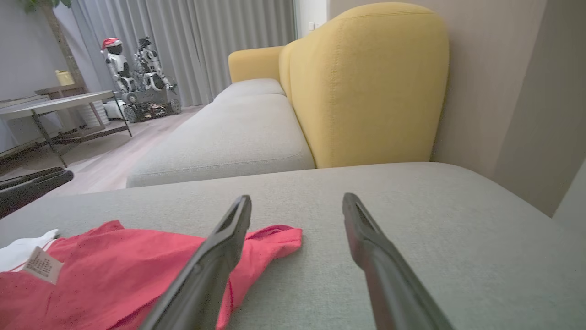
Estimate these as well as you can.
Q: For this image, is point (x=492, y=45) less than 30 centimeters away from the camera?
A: no
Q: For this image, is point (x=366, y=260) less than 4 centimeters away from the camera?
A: no
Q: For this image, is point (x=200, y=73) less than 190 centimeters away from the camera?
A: no
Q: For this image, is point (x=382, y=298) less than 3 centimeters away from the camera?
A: no
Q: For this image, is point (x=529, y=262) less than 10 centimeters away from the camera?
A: no
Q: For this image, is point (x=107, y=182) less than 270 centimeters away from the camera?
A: yes
